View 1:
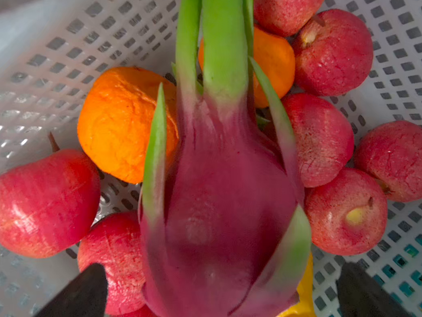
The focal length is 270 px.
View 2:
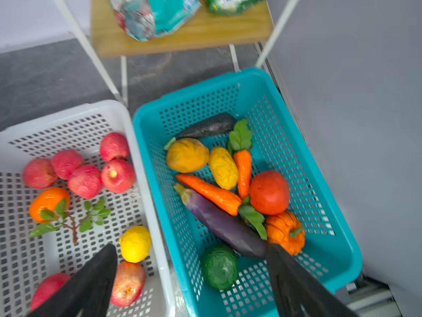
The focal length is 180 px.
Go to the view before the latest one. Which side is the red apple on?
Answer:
right
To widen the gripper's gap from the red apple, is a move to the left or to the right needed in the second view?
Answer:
right
